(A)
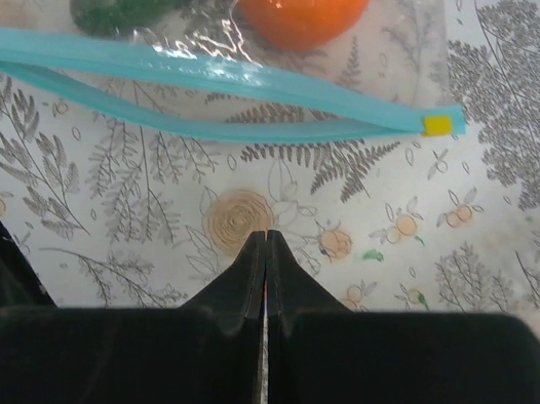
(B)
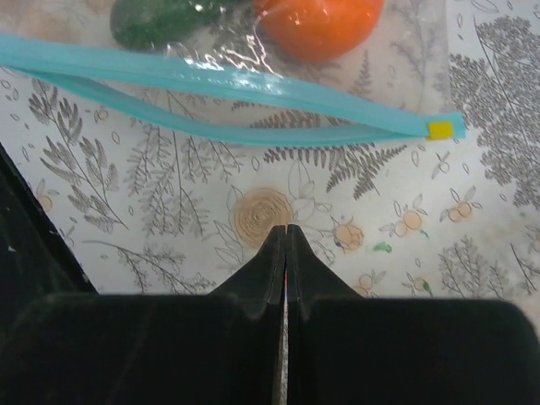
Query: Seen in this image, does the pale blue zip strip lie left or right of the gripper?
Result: left
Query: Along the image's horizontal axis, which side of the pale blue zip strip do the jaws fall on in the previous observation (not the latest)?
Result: right
